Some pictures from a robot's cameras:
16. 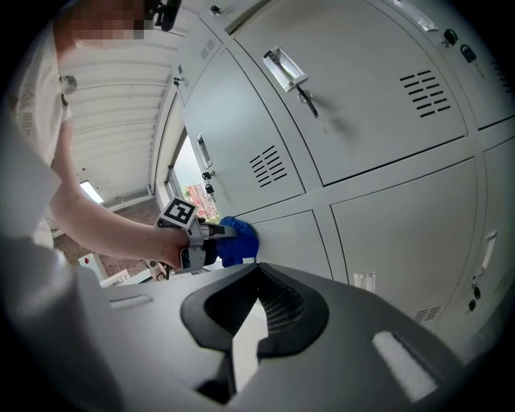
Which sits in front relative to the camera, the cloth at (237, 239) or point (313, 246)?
point (313, 246)
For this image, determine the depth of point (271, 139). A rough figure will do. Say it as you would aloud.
nineteen centimetres
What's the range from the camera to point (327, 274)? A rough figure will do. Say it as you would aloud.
twenty-one centimetres
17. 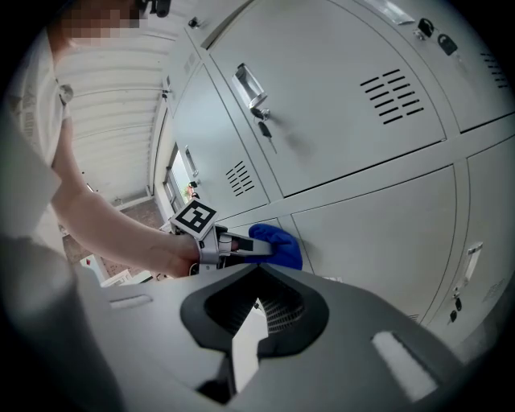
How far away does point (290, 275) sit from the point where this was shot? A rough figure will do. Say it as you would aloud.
eight centimetres
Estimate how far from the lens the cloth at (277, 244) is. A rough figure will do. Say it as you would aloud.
twenty-one centimetres
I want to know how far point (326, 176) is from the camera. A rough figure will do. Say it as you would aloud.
fifteen centimetres
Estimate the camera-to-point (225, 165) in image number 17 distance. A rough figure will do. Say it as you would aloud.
twenty-six centimetres
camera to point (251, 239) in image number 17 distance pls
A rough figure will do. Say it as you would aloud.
twenty-one centimetres
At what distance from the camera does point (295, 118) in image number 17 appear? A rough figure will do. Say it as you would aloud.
fifteen centimetres
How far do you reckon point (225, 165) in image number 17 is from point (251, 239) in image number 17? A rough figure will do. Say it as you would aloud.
seventeen centimetres
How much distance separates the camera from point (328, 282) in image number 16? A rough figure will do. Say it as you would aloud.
seven centimetres
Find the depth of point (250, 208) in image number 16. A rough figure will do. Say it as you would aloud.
twenty-eight centimetres
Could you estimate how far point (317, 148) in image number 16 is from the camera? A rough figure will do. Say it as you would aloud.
sixteen centimetres
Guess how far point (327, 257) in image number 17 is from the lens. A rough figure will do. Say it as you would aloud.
nineteen centimetres
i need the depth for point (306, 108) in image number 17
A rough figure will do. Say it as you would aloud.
thirteen centimetres
